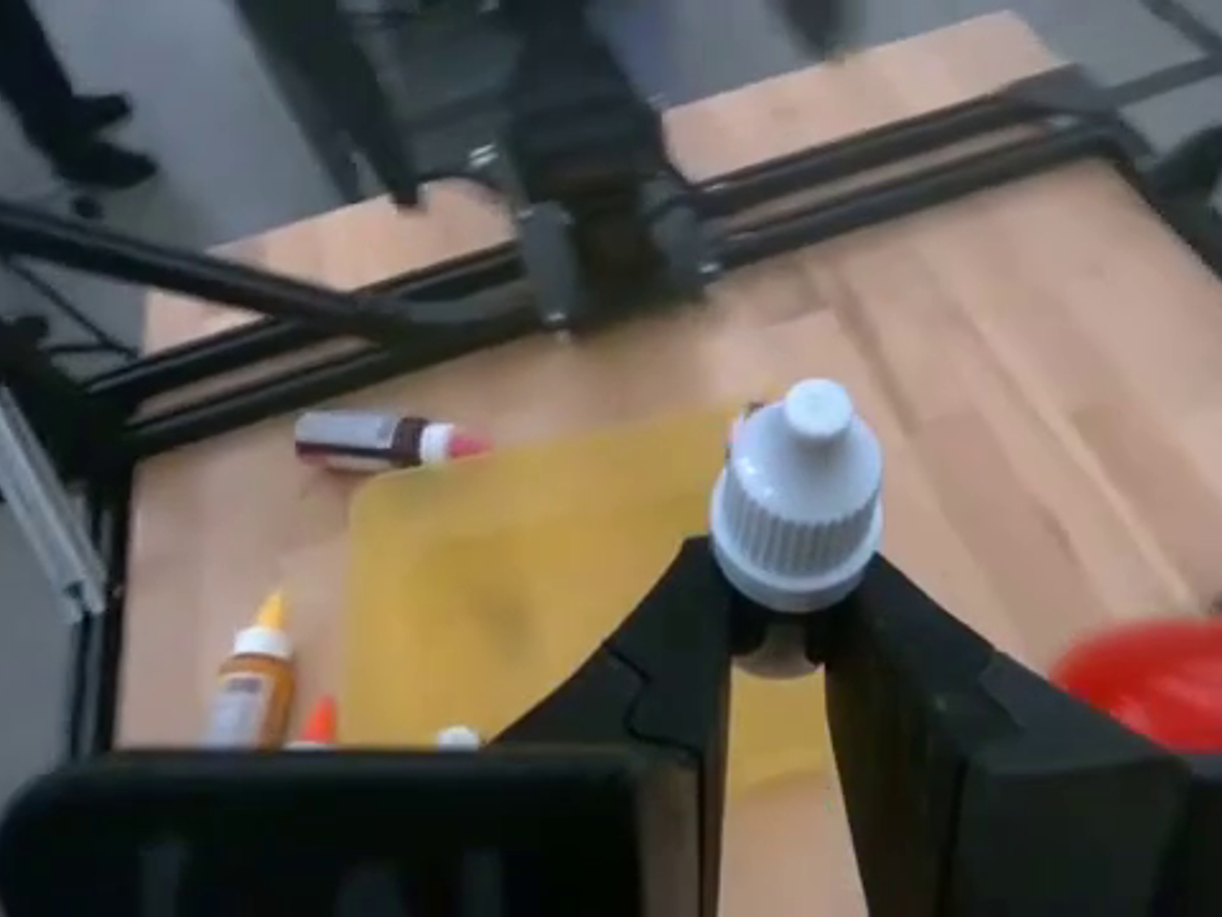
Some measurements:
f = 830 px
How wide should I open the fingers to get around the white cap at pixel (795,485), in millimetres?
About 17mm
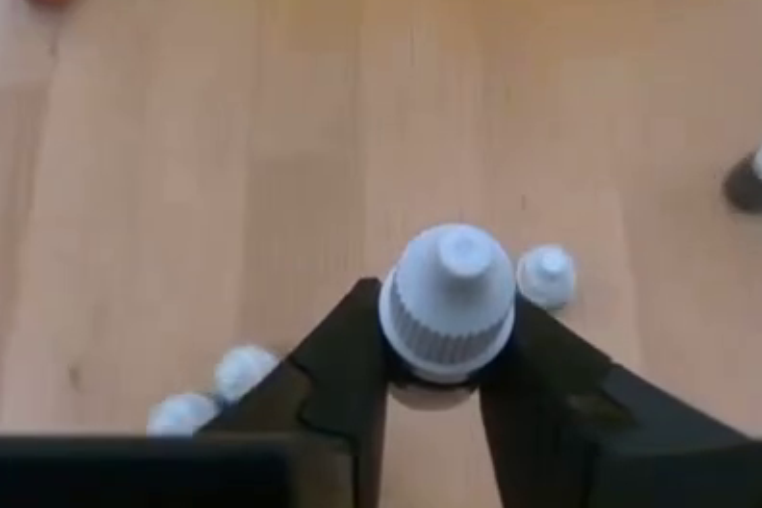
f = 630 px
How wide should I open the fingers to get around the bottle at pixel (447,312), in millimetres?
About 19mm
